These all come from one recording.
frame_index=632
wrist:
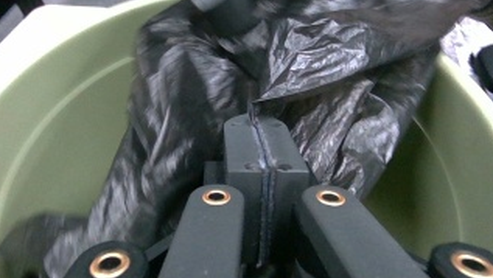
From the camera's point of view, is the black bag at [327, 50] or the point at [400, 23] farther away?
the point at [400, 23]
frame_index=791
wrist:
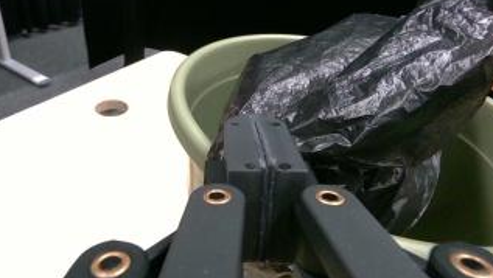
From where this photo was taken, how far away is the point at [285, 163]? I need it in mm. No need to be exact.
84 millimetres
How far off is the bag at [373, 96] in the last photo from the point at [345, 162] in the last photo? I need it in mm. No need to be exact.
25 millimetres
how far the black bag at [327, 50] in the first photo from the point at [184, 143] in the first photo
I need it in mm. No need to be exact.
55 millimetres
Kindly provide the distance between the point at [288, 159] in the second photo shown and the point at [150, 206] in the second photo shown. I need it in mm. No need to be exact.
310 millimetres
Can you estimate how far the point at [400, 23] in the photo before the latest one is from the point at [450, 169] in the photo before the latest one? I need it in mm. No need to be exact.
65 millimetres
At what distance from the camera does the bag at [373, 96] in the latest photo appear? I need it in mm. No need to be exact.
122 millimetres
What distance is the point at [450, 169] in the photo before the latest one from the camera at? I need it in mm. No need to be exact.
148 millimetres
